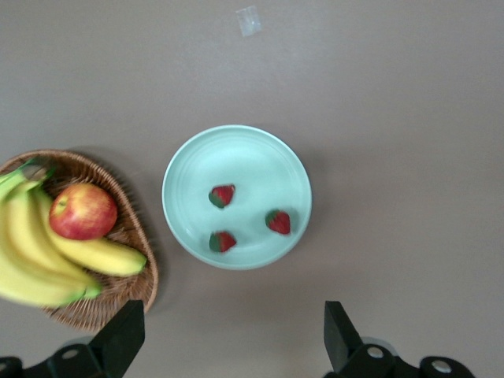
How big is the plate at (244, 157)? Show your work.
Real span ≈ 19.8 cm
Edges: (162, 197), (311, 197)
Span in pixels = 311 - 162 = 149 px
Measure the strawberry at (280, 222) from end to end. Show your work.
Real span ≈ 3.3 cm
Edges: (265, 222), (290, 222)
Span in pixels = 290 - 265 = 25 px
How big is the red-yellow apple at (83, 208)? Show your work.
Real span ≈ 7.0 cm
Edges: (83, 183), (83, 239)
Span in pixels = 239 - 183 = 56 px
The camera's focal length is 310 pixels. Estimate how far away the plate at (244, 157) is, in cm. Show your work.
Depth = focal length × real span / span in pixels = 310 × 19.8 / 149 = 41.2 cm
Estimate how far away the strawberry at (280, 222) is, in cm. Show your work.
Depth = focal length × real span / span in pixels = 310 × 3.3 / 25 = 40.9 cm
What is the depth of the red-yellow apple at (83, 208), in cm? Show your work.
Depth = focal length × real span / span in pixels = 310 × 7.0 / 56 = 38.8 cm
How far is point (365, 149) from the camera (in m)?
0.404
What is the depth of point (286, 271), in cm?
45.8
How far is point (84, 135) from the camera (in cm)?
41.3
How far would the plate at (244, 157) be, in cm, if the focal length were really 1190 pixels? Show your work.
Depth = focal length × real span / span in pixels = 1190 × 19.8 / 149 = 158.1 cm
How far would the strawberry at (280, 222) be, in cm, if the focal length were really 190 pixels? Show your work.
Depth = focal length × real span / span in pixels = 190 × 3.3 / 25 = 25.1 cm
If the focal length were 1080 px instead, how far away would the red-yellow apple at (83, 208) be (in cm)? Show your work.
Depth = focal length × real span / span in pixels = 1080 × 7.0 / 56 = 135.0 cm
